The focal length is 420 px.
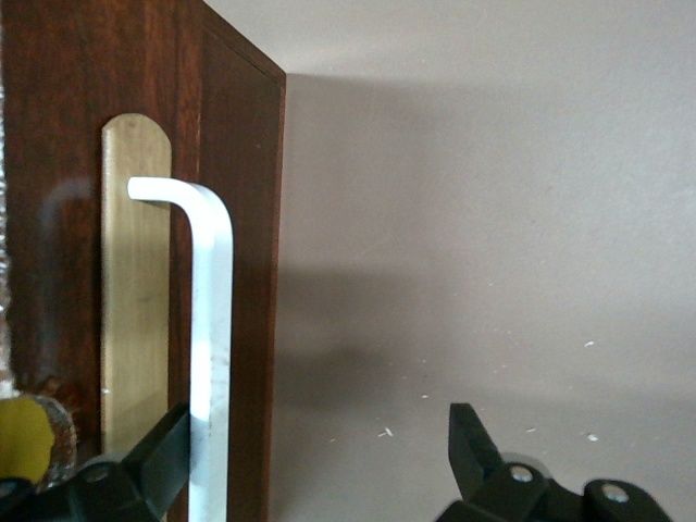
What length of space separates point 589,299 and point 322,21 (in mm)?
238

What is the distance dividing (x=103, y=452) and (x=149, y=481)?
37mm

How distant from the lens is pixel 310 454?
295 millimetres

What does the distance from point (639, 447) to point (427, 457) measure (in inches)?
4.71

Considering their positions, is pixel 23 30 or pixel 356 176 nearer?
pixel 23 30

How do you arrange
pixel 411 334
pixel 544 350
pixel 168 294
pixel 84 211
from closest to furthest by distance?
pixel 84 211, pixel 168 294, pixel 544 350, pixel 411 334

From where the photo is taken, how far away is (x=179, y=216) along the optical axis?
0.538 feet

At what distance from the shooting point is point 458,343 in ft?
0.853

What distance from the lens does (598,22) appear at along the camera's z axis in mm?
227

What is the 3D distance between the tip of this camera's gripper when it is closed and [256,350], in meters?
0.117

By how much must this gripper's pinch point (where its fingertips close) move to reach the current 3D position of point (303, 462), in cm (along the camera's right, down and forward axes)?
(-2.3, 7.7, 13.3)

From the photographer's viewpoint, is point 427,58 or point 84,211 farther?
point 427,58

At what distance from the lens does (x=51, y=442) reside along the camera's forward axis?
12.2 cm

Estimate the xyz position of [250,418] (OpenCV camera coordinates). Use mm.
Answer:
(-64, 98, 269)

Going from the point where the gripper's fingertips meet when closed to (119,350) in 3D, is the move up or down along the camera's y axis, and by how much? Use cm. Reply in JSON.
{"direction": "up", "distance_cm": 3.4}

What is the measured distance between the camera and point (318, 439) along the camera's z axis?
293mm

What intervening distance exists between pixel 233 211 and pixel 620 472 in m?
0.262

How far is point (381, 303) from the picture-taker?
27.3 centimetres

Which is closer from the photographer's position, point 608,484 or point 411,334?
point 608,484

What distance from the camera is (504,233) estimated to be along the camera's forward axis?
24.8 cm

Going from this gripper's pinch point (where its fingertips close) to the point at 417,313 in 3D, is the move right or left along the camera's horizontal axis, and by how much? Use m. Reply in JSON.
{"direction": "right", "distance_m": 0.052}

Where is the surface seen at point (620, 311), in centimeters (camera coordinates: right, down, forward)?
(14.9, 2.5, 23.2)

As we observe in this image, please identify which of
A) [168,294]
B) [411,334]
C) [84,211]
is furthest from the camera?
[411,334]

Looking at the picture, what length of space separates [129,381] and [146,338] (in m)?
0.015

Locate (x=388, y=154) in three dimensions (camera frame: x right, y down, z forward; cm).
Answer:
(2.4, -7.0, 26.6)

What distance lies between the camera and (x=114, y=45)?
13.8 centimetres

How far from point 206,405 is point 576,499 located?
4.20 inches
